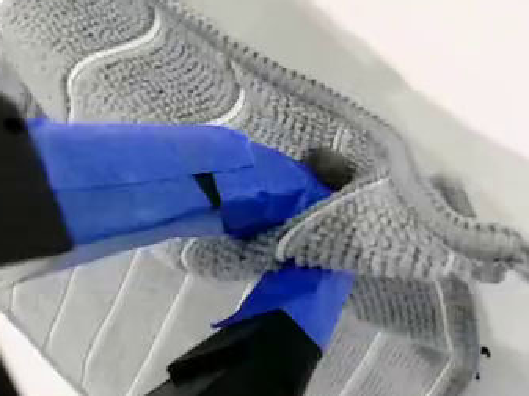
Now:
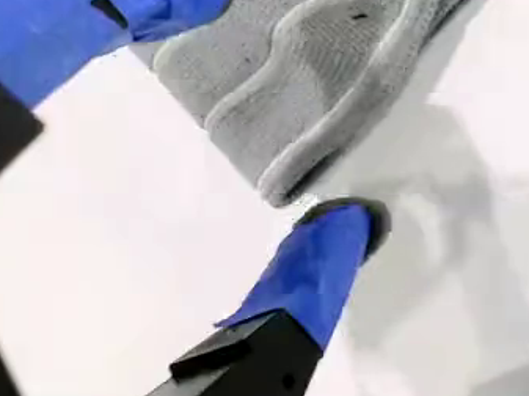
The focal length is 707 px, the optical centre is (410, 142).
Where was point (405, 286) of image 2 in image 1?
out of view
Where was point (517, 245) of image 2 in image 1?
out of view
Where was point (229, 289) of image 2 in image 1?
out of view
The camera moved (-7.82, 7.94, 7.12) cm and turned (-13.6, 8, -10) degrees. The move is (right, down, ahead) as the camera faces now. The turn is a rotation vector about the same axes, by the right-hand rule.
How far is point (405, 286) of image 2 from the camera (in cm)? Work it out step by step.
Same point in image 1: out of view, so can't triangulate
Depth by eye: about 20.2 cm
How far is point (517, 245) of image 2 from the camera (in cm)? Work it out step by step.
Same point in image 1: out of view, so can't triangulate
Depth by eye: about 18.7 cm
